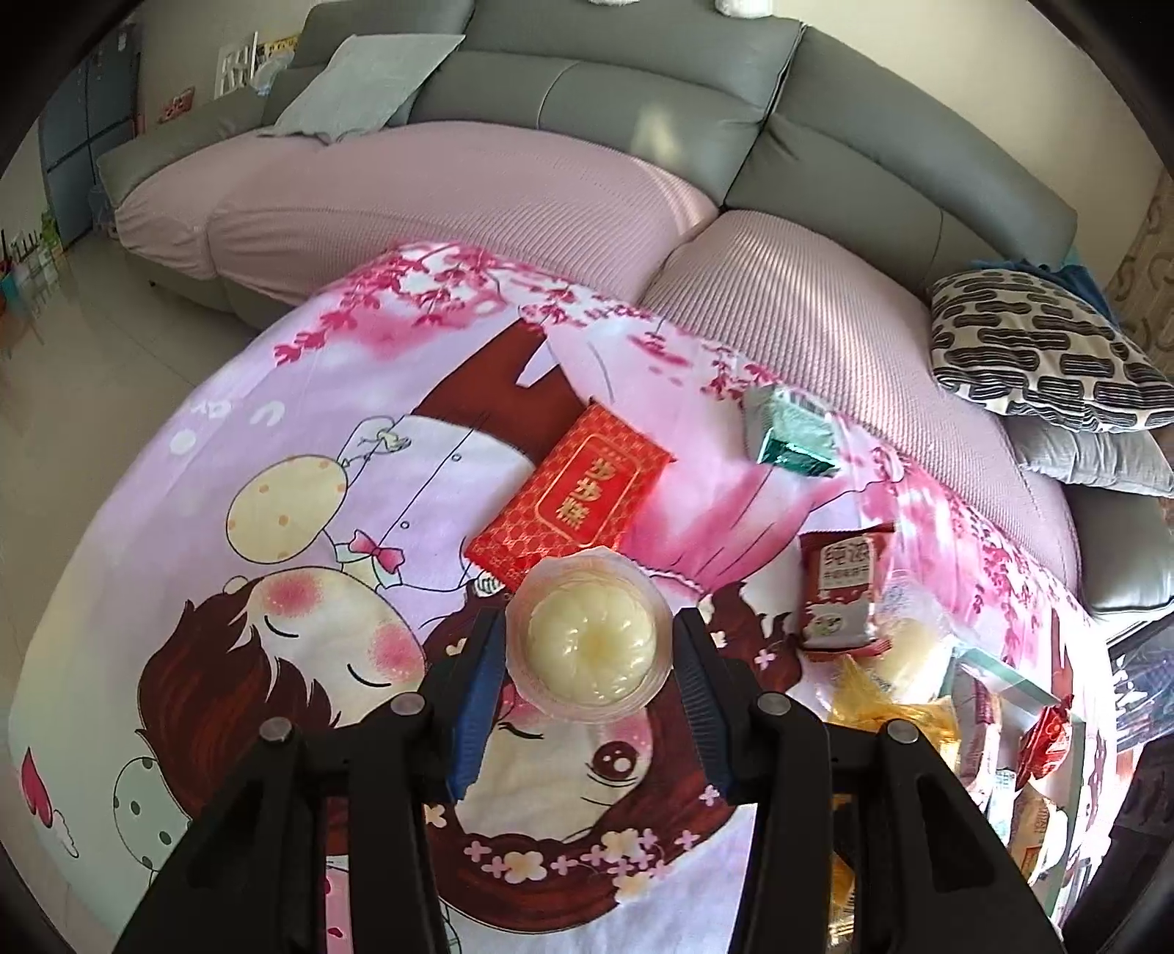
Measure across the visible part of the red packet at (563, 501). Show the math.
True size ≈ 5.5 cm
Edges: (532, 474), (617, 548)
Size in the image = √((617 - 532)² + (548 - 474)²) = 113 px
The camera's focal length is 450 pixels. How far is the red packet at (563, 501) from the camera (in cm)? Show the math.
Depth = focal length × true size / size in the image = 450 × 5.5 / 113 = 21.9 cm
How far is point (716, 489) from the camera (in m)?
0.26
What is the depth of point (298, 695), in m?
0.15
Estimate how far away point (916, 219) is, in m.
0.55
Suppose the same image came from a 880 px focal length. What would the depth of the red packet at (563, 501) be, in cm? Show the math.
Depth = focal length × true size / size in the image = 880 × 5.5 / 113 = 42.8 cm
